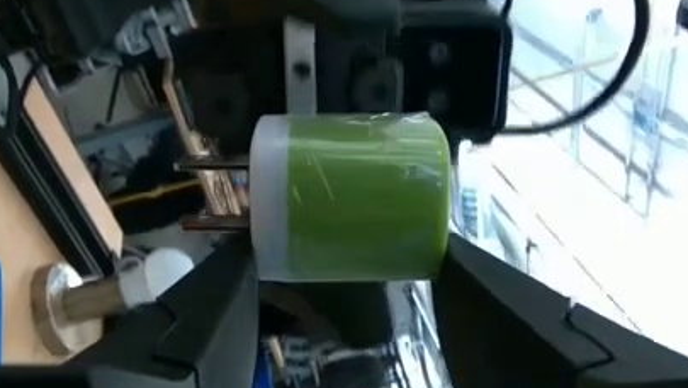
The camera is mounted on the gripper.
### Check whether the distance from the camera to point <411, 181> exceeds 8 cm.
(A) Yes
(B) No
(A) Yes

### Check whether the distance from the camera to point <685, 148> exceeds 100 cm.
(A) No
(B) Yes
(B) Yes

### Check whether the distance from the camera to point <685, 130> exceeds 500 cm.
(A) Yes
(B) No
(B) No

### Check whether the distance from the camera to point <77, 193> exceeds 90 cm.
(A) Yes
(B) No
(B) No

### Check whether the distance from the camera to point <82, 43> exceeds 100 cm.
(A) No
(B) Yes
(A) No

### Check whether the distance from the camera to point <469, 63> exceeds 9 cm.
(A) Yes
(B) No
(A) Yes

